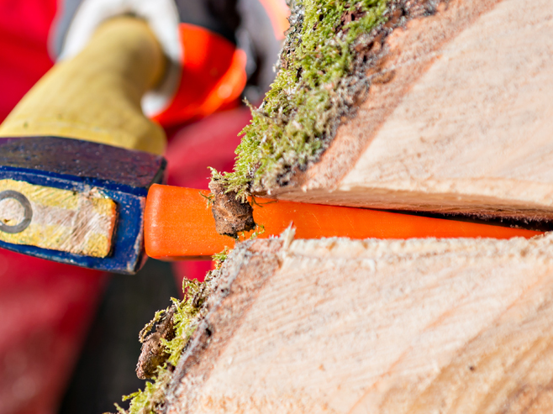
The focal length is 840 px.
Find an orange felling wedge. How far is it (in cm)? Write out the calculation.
Position in the image: (273, 217)
Edges: (146, 222), (542, 233)
Span in the image = √((542 − 146)² + (233 − 222)²) = 396 px
Actual span ≈ 14.5 cm
Depth = focal length × actual span / span in the image = 840 × 14.5 / 396 = 30.8 cm
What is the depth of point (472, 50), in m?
0.256
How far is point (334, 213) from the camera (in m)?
0.302
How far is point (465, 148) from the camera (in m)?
0.258
